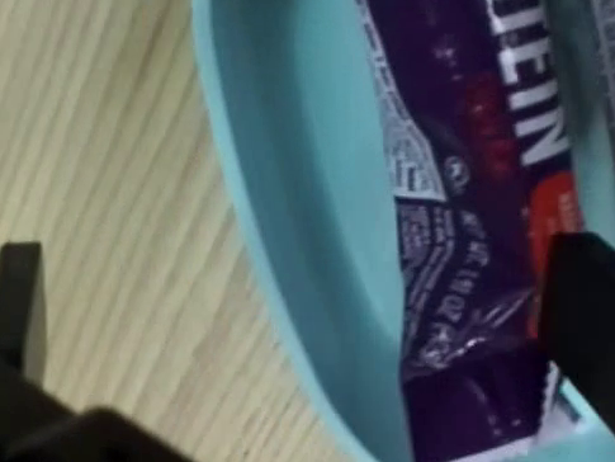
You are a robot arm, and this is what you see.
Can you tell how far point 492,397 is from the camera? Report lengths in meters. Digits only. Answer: 0.201
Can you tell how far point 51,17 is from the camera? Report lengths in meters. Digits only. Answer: 0.212
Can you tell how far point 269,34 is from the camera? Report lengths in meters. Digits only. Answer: 0.203
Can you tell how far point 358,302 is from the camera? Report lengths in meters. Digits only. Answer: 0.227
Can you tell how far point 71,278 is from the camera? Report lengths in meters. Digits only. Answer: 0.236
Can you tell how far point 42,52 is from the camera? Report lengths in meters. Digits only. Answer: 0.216
